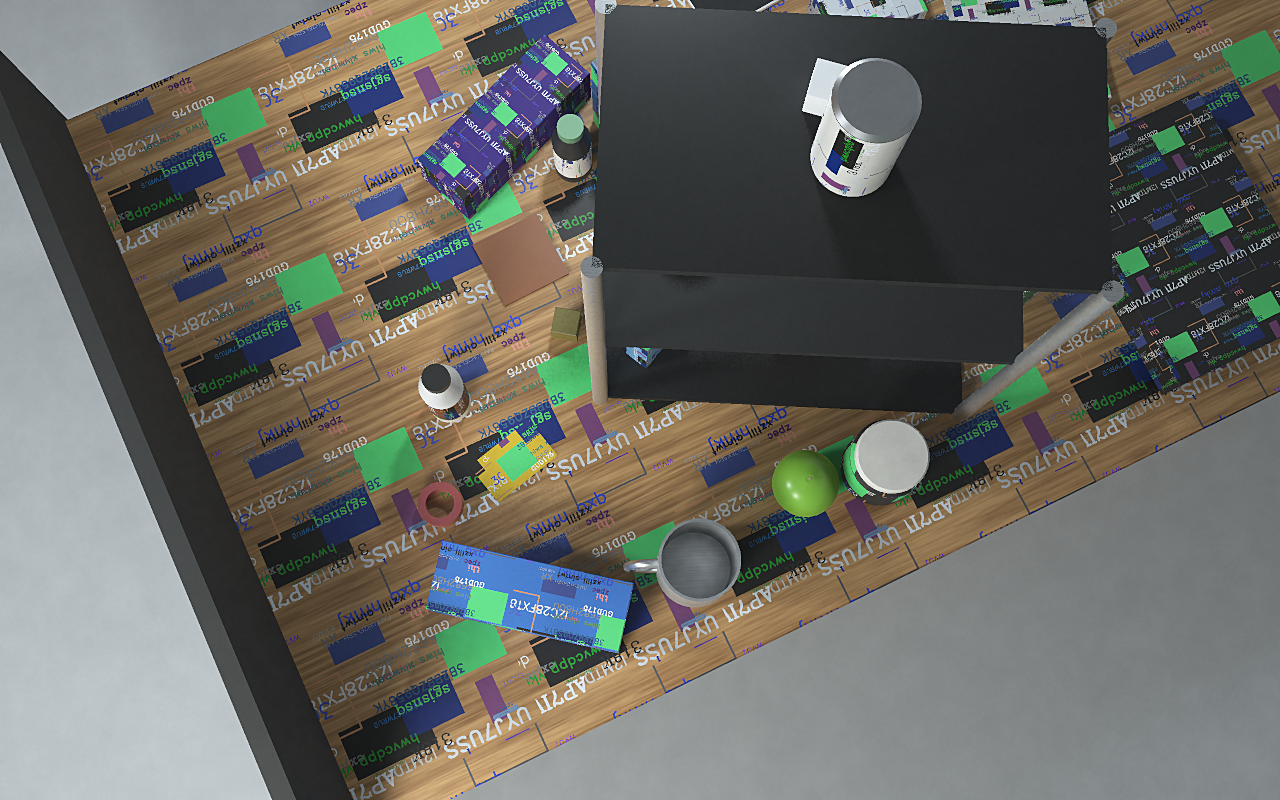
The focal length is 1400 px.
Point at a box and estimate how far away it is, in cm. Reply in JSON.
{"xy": [530, 596], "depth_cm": 149.4}
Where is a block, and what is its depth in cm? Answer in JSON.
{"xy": [566, 324], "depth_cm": 159.8}
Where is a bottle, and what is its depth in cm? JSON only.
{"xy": [572, 149], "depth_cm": 157.5}
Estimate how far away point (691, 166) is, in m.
1.128
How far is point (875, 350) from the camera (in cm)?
135.8
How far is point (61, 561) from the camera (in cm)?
218.7
